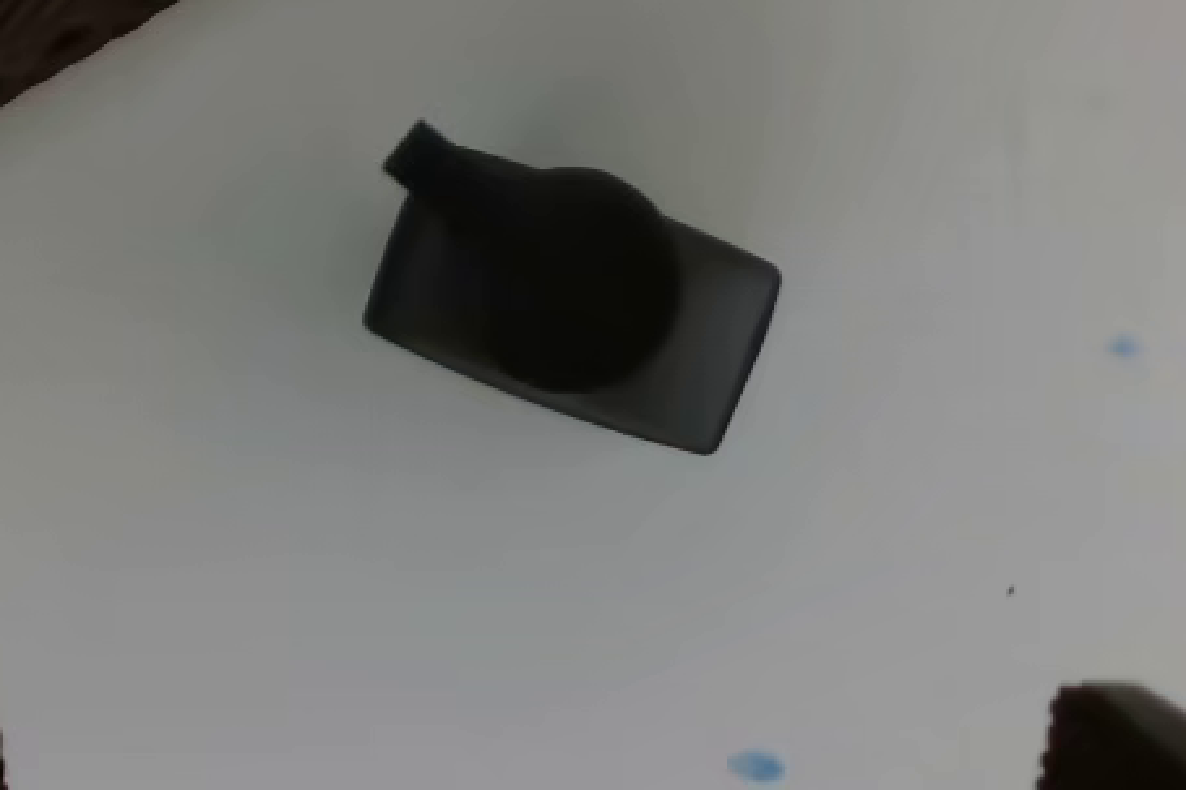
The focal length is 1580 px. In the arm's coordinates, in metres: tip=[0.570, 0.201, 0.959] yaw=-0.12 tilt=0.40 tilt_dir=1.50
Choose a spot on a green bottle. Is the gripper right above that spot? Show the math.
Green bottle: at (566, 280)
Going straight down, the gripper lands at: (502, 497)
Offset right in the image ≈ 0.008 m
Offset up in the image ≈ 0.040 m
Image right, in the arm's axes = (cos(yaw), sin(yaw)) = (cos(-0.12), sin(-0.12)) = (0.993, -0.120)
Image up, in the arm's axes = (-sin(yaw), cos(yaw)) = (0.120, 0.993)
Move = offset right × image right + offset up × image up = 0.008 × (0.993, -0.120) + 0.040 × (0.120, 0.993) = (0.013, 0.039) m
Goal = tip + move = (0.570, 0.201) + (0.013, 0.039) = (0.583, 0.240) m
Distance to move = √(0.013² + 0.039²) = 0.041 m
Lined up (within 0.02 m)? 0.041 ≥ 0.02, so no
